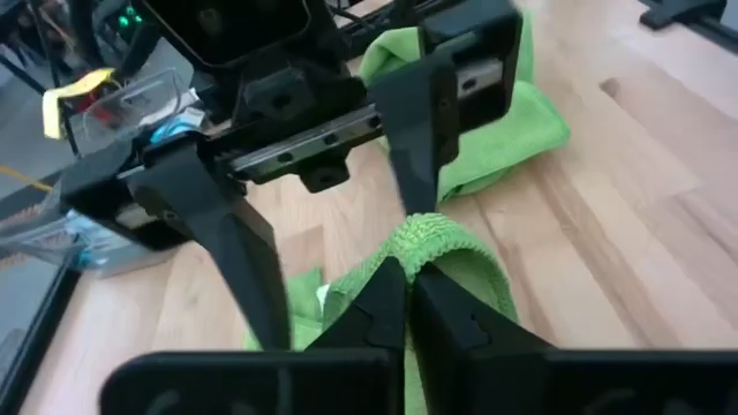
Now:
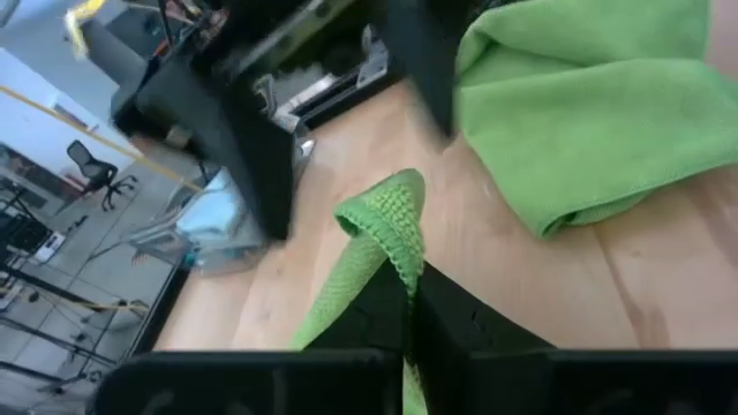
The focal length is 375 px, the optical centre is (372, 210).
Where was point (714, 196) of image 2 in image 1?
[541, 170]
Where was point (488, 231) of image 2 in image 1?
[397, 205]
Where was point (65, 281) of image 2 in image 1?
out of view
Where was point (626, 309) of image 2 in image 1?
[497, 248]
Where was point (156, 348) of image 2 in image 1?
[48, 360]
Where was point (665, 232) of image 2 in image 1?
[516, 195]
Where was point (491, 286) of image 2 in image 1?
hidden
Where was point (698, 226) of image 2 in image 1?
[534, 190]
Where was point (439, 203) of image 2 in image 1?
[354, 186]
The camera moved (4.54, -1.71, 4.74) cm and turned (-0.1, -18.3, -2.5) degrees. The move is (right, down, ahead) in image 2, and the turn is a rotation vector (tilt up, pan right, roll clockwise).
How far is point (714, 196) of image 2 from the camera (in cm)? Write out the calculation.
In image 1: (541, 170)
Lens distortion: small
Corrected for the turn = (541, 170) rotated by (0.1, 18.3, 2.5) degrees = (719, 172)
Parallax in y = 172 − 196 = -24 px
Pixels from centre = 172 − 210 = -38 px
Depth = (focal length × move down − pixels from centre × move ahead) / parallax = (375 × (-1.71) − (-38) × 4.74) / (-24) = (-641.25 − (-180.12)) / (-24) = -461.13 / (-24) = 19.2 cm
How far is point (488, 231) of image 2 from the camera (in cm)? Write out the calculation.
In image 1: (397, 205)
Lens distortion: small
Corrected for the turn = (397, 205) rotated by (0.1, 18.3, 2.5) degrees = (525, 208)
Parallax in x = 525 − 488 = 37 px
Pixels from centre = 525 − 372 = 153 px
Depth = (focal length × move right − pixels from centre × move ahead) / parallax = (375 × 4.54 − 153 × 4.74) / 37 = (1702.5 − 725.22) / 37 = 977.28 / 37 = 26.4 cm
